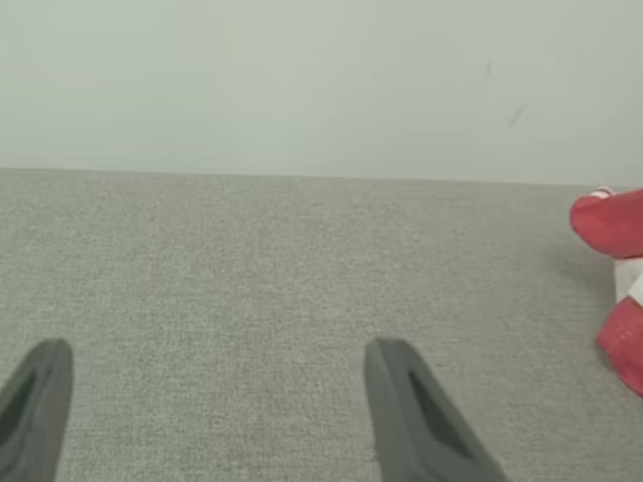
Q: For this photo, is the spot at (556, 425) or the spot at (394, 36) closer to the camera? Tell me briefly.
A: The closer one is the spot at (556, 425).
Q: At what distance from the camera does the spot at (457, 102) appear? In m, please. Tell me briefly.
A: The camera is 0.659 m from the spot at (457, 102).
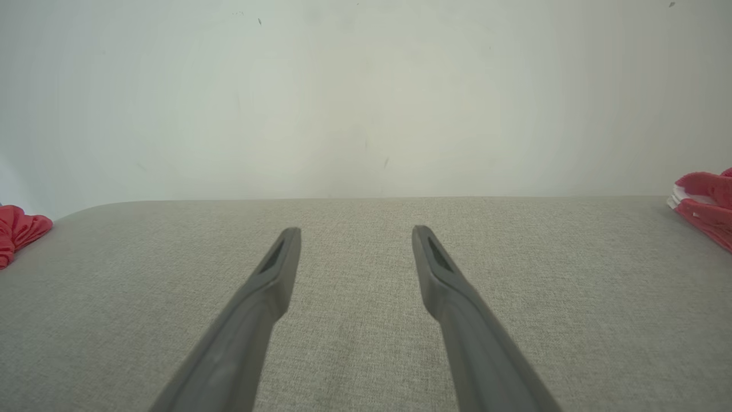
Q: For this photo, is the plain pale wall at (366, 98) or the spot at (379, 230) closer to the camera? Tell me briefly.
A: The closer one is the spot at (379, 230).
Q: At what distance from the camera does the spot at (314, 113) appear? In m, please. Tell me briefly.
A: The camera is 0.498 m from the spot at (314, 113).
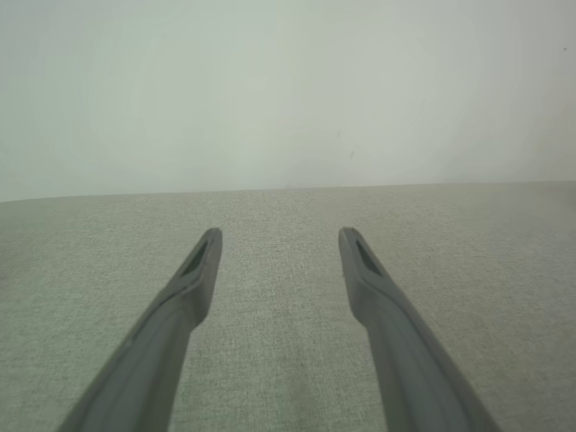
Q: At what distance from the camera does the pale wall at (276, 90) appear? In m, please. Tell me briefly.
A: The camera is 0.490 m from the pale wall at (276, 90).
